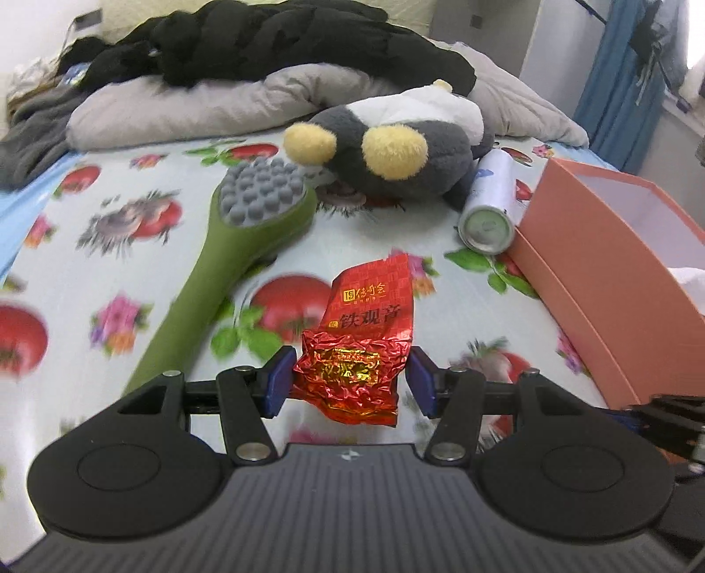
(1) Is it the case that the spot at x=475, y=262 is closer to the camera than the spot at x=196, y=251?
Solution: Nope
(2) From this vantage point, how far off is the spot at x=394, y=42? A rough figure will do.
Solution: ~432 mm
(3) Find the depth of the spot at x=306, y=312. A rough figure will do.
Solution: ~248 mm
(4) camera to the spot at x=506, y=251 distance pls
A rough figure will do.
Solution: ~342 mm
(5) Measured from the camera, is the spot at x=595, y=124 farther than the spot at x=485, y=466?
Solution: Yep
